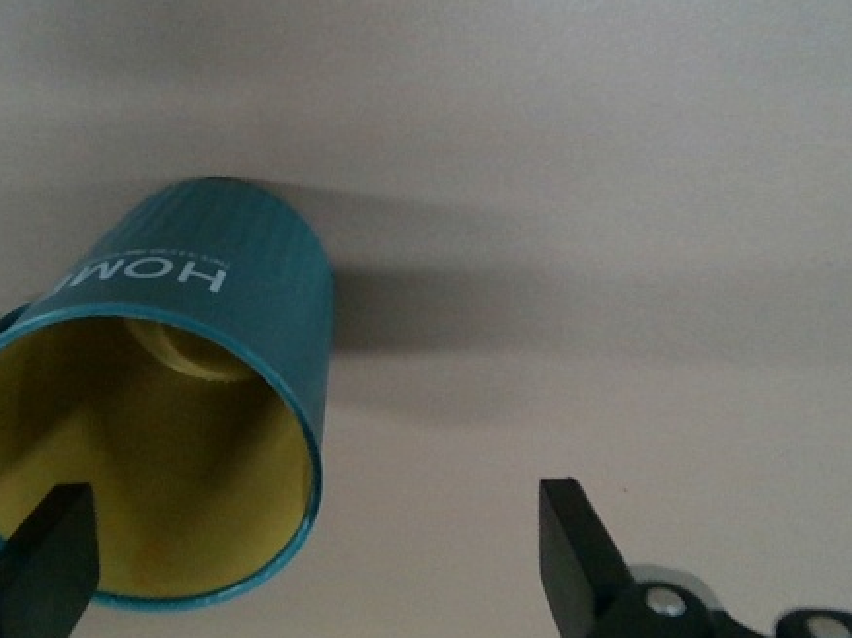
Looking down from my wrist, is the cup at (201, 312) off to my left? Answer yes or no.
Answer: yes
